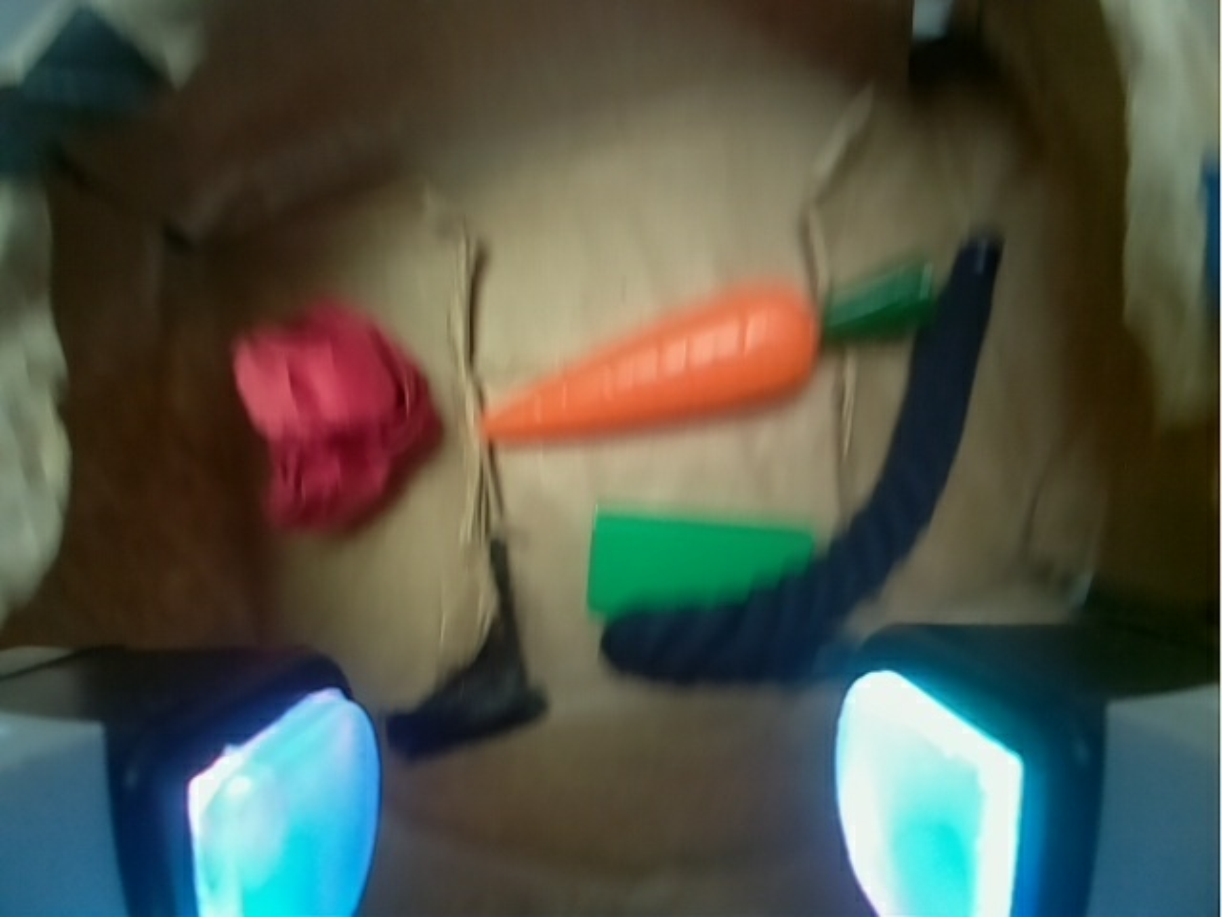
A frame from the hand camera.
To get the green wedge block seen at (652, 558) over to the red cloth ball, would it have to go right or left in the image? left
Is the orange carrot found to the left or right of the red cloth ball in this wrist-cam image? right
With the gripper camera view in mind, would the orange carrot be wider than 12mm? yes
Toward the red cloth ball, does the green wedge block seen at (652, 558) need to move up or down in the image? up
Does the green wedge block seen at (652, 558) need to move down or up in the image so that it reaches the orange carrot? up
